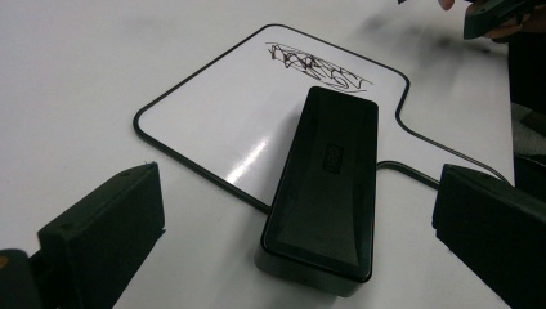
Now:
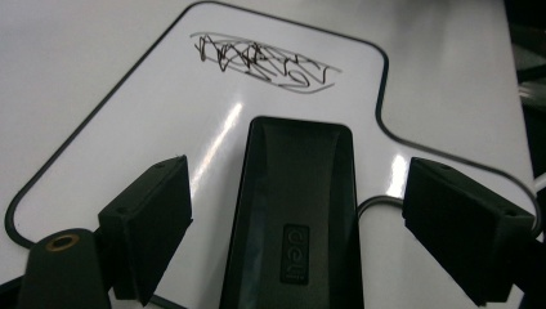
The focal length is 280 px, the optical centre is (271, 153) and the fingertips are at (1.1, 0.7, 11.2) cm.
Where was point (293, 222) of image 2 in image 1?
[333, 143]
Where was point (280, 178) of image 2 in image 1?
[327, 119]
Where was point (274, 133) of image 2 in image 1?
[326, 96]
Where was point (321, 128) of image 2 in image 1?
[357, 100]
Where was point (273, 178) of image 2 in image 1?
[322, 118]
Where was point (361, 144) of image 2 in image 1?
[383, 128]
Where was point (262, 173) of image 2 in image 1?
[315, 114]
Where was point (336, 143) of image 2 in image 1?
[366, 110]
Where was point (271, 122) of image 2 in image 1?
[323, 90]
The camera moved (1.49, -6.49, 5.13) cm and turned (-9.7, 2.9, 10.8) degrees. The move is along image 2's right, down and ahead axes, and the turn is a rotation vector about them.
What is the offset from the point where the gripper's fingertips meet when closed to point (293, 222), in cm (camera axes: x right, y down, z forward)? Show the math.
In image 1: (333, 143)
Lens distortion: small
Without the rotation = (333, 143) rotated by (9.7, -2.9, -10.8) degrees = (312, 85)
Parallax in y = 85 - 222 = -137 px
Pixels from centre = 85 - 153 = -68 px
Depth = (focal length * move down - pixels from centre * move ahead) / parallax = (280 * (-6.49) - (-68) * 5.13) / (-137) = (-1817.2 - (-348.84)) / (-137) = -1468.36 / (-137) = 10.7 cm
Right of the camera = (x - centre x) * depth / focal length = (293 - 271) * 10.7 / 280 = 0.8 cm
Down from the camera = (y - centre y) * depth / focal length = (222 - 153) * 10.7 / 280 = 2.6 cm
From the fingertips = (right, down, depth) - fingertips = (0.8, 2.6, 10.7) - (1.1, 0.7, 11.2) = (-0.3, 1.9, -0.5) cm
Is that point where the fingertips would close? maybe
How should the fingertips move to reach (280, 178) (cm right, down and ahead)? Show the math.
In image 1: (327, 119)
Lens distortion: small
Without the rotation = (327, 119) rotated by (9.7, -2.9, -10.8) degrees = (302, 61)
Parallax in y = 61 - 178 = -117 px
Pixels from centre = 61 - 153 = -92 px
Depth = (focal length * move down - pixels from centre * move ahead) / parallax = (280 * (-6.49) - (-92) * 5.13) / (-117) = (-1817.2 - (-471.96)) / (-117) = -1345.24 / (-117) = 11.5 cm
Right of the camera = (x - centre x) * depth / focal length = (280 - 271) * 11.5 / 280 = 0.4 cm
Down from the camera = (y - centre y) * depth / focal length = (178 - 153) * 11.5 / 280 = 1.0 cm
From the fingertips = (right, down, depth) - fingertips = (0.4, 1.0, 11.5) - (1.1, 0.7, 11.2) = (-0.7, 0.3, 0.3) cm
Is that point where the fingertips would close? yes
